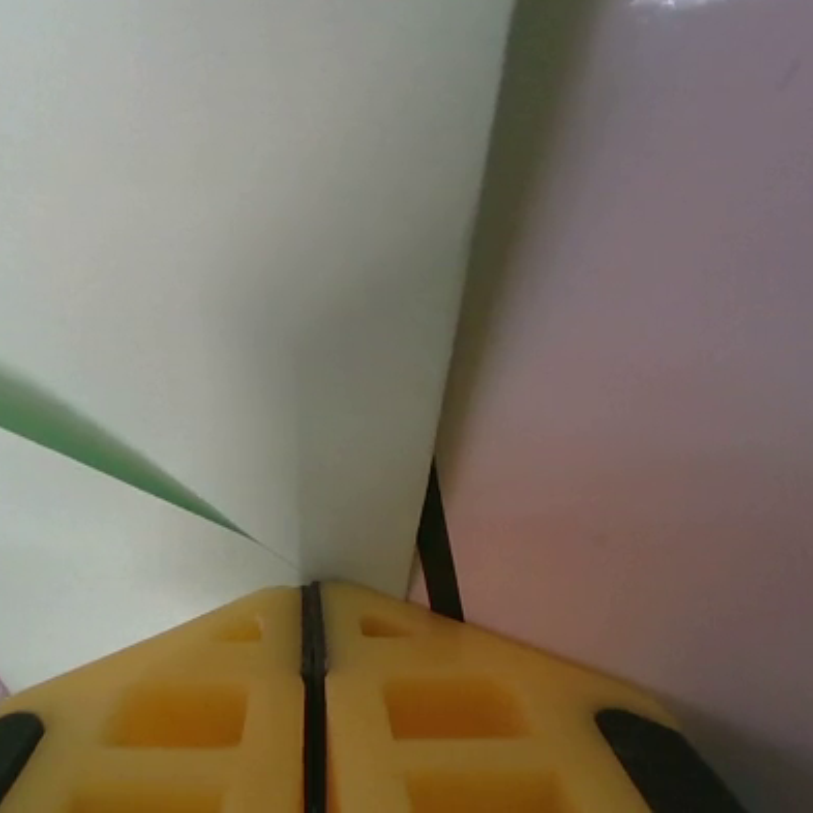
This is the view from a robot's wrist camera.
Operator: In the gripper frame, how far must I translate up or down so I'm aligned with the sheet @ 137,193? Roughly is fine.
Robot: Up: 5 cm.
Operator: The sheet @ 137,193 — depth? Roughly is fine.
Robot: Approx. 8 cm.
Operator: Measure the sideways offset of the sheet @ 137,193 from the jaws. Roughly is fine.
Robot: Left: 2 cm.
